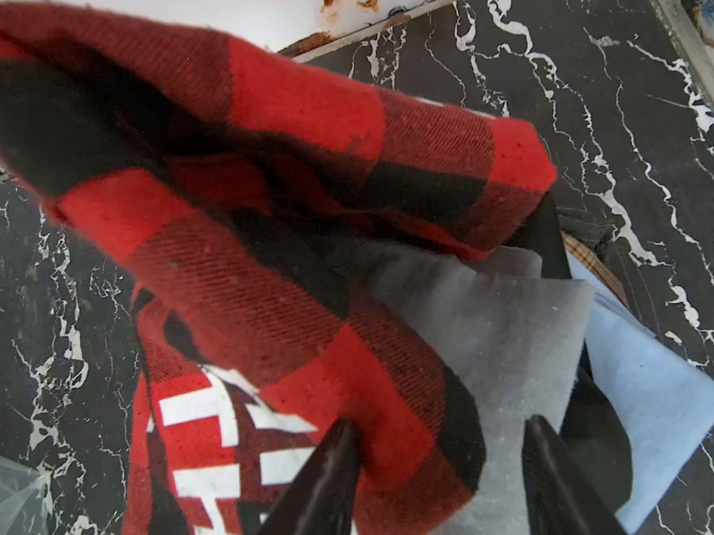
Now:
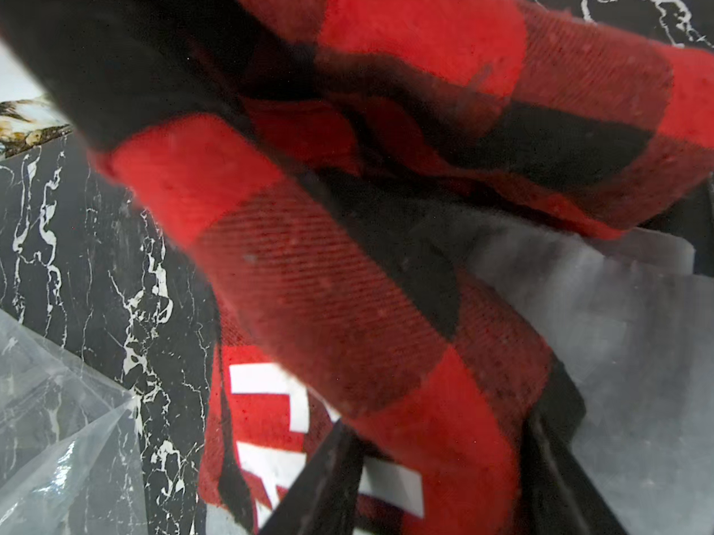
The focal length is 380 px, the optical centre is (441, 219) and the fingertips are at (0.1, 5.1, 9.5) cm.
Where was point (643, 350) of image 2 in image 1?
[500, 340]
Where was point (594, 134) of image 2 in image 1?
[442, 183]
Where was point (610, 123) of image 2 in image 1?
[453, 175]
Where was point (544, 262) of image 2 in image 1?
[428, 279]
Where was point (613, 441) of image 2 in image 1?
[478, 412]
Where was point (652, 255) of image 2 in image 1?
[512, 267]
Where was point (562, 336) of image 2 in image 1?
[443, 337]
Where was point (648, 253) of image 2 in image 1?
[509, 265]
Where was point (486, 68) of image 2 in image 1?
[357, 140]
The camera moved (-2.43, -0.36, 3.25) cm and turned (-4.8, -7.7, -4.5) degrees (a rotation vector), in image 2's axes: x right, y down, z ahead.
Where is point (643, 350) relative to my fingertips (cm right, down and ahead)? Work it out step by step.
Match in image 1: (500, 340)
Lens distortion: small
Corrected for the turn = (500, 340) rotated by (4.8, 7.7, 4.5) degrees = (543, 315)
Disparity in x = 543 - 643 = -100 px
Pixels from centre = 543 - 441 = 102 px
Depth = (focal length * move right - pixels from centre * move ahead) / disparity = (380 * (-2.43) - 102 * 3.25) / (-100) = (-923.4 - 331.5) / (-100) = -1254.9 / (-100) = 12.5 cm
Right of the camera: about 6.6 cm
Down from the camera: about 4.1 cm
From the fingertips = (right, down, depth) - fingertips = (6.6, 4.1, 12.5) - (0.1, 5.1, 9.5) = (6.5, -1.0, 3.0) cm
Between the fingers? no
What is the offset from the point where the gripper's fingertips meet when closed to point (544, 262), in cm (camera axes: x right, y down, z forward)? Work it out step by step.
Match in image 1: (428, 279)
Lens distortion: small
Corrected for the turn = (428, 279) rotated by (4.8, 7.7, 4.5) degrees = (476, 248)
Disparity in x = 476 - 544 = -68 px
Pixels from centre = 476 - 441 = 35 px
Depth = (focal length * move right - pixels from centre * move ahead) / disparity = (380 * (-2.43) - 35 * 3.25) / (-68) = (-923.4 - 113.75) / (-68) = -1037.15 / (-68) = 15.3 cm
Right of the camera = (x - centre x) * depth / focal length = (544 - 441) * 15.3 / 380 = 4.1 cm
Down from the camera = (y - centre y) * depth / focal length = (262 - 219) * 15.3 / 380 = 1.7 cm
From the fingertips = (right, down, depth) - fingertips = (4.1, 1.7, 15.3) - (0.1, 5.1, 9.5) = (4.0, -3.4, 5.8) cm
Between the fingers? no
